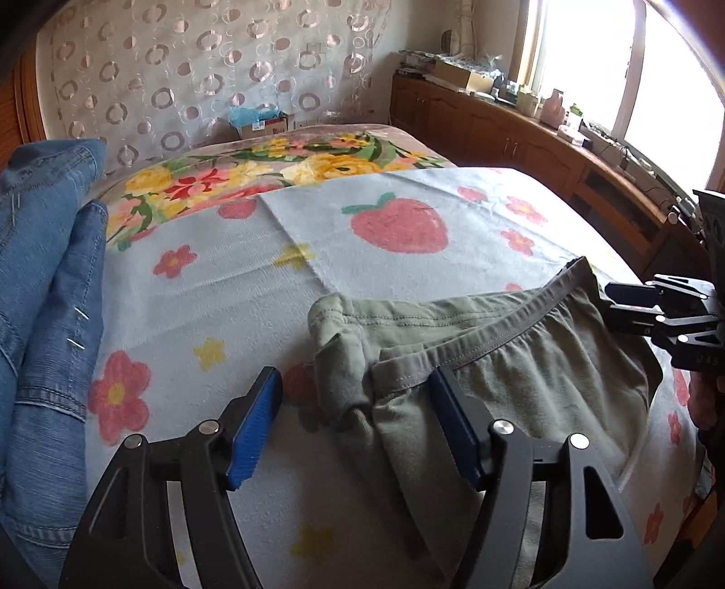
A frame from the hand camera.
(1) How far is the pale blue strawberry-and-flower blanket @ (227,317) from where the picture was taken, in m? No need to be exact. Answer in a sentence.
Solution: The estimated depth of the pale blue strawberry-and-flower blanket @ (227,317) from the camera is 0.14 m.
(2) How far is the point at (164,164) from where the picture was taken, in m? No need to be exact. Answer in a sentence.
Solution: The estimated depth of the point at (164,164) from the camera is 0.81 m.
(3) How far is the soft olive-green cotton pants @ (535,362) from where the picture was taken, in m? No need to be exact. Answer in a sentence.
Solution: The estimated depth of the soft olive-green cotton pants @ (535,362) from the camera is 0.13 m.
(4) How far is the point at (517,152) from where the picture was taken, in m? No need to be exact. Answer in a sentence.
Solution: The estimated depth of the point at (517,152) from the camera is 1.08 m.
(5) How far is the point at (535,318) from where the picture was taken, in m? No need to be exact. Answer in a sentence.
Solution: The estimated depth of the point at (535,318) from the camera is 0.15 m.
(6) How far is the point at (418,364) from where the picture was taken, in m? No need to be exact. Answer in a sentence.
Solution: The estimated depth of the point at (418,364) from the camera is 0.12 m.
